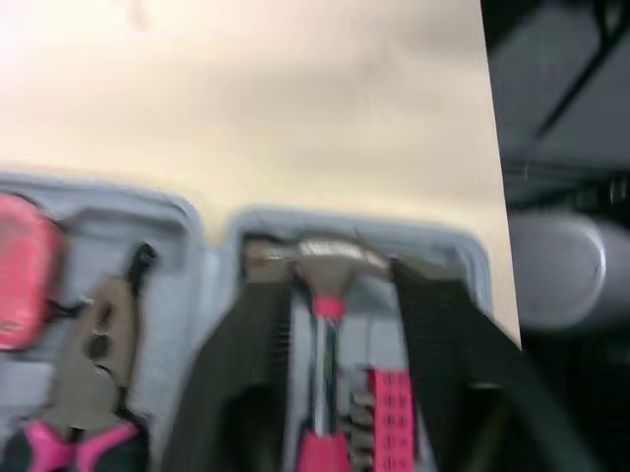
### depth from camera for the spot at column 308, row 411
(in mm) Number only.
157

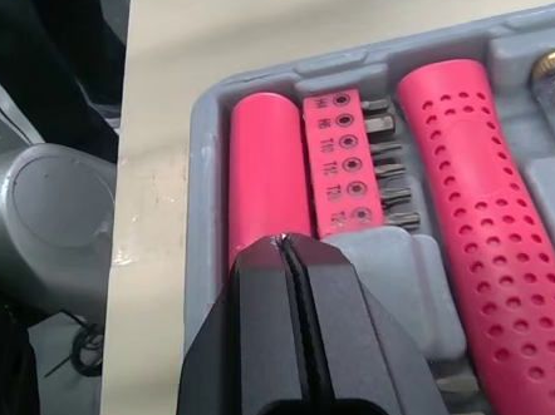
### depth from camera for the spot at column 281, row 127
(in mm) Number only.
140

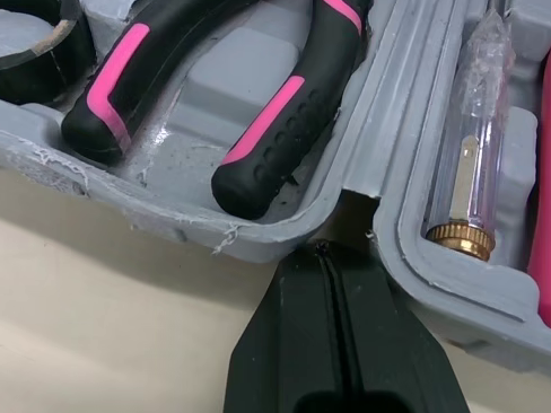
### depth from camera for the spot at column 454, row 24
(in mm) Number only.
116

